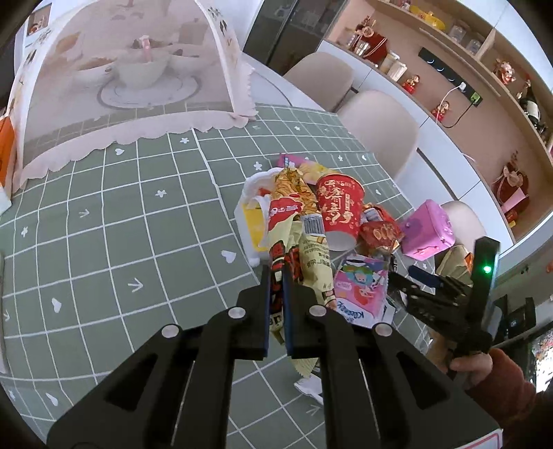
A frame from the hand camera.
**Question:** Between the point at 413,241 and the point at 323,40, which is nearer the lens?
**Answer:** Of the point at 323,40 and the point at 413,241, the shallower in depth is the point at 413,241.

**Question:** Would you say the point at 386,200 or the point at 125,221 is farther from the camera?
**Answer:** Seen from the camera, of the point at 386,200 and the point at 125,221 the further one is the point at 386,200.

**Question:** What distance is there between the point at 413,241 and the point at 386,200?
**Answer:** Taking depth into account, the point at 413,241 and the point at 386,200 are 12.3 cm apart.

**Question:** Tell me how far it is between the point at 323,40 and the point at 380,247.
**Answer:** The distance separating the point at 323,40 and the point at 380,247 is roughly 141.7 cm.

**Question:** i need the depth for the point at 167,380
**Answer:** In this image, the depth of the point at 167,380 is roughly 4.3 cm.

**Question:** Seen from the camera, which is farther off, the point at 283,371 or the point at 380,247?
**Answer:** Of the point at 283,371 and the point at 380,247, the one with the larger depth is the point at 380,247.

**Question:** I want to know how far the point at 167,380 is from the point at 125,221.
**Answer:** The point at 167,380 and the point at 125,221 are 19.7 cm apart.

